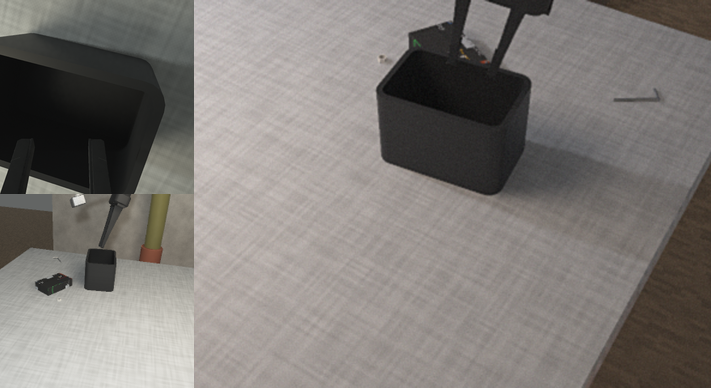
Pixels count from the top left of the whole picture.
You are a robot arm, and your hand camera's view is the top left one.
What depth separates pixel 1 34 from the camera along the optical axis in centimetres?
21.2

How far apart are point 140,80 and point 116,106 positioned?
0.090m

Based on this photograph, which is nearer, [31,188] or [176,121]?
[176,121]

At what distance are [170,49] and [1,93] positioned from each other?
5.72 inches

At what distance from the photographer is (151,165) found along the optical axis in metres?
0.231

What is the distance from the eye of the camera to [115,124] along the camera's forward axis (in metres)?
0.220

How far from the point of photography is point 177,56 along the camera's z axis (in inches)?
7.74

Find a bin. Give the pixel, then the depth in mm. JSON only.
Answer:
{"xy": [58, 107], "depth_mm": 223}

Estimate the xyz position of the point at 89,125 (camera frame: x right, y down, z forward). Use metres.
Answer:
(-0.007, 0.028, 0.224)

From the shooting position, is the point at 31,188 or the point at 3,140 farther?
the point at 31,188

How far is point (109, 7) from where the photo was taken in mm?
192

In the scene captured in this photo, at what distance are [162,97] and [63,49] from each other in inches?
3.02

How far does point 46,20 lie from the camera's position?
0.664 ft

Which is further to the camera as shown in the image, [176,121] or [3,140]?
[176,121]

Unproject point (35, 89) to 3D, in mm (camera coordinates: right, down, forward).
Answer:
(-59, -8, 221)

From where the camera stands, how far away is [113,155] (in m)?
0.196

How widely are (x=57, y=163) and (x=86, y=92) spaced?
7.3cm

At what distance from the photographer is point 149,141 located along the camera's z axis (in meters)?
0.136
